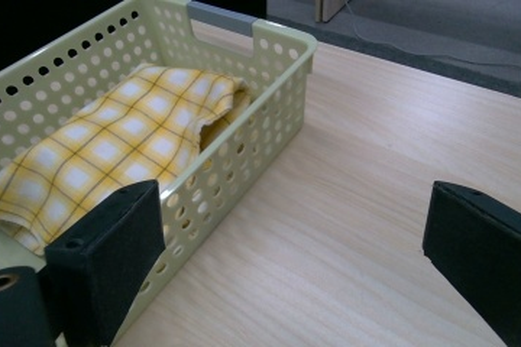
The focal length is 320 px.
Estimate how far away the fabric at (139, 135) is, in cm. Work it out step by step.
Real span ≈ 21.6 cm
Edge pixels: (9, 232), (221, 75)
Apparent span = √((221 - 9)² + (232 - 75)²) = 264 px
Distance from the camera = focal length × real span / apparent span = 320 × 21.6 / 264 = 26.2 cm
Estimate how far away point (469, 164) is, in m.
0.257
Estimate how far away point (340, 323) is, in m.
0.197
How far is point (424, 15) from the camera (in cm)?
161.5
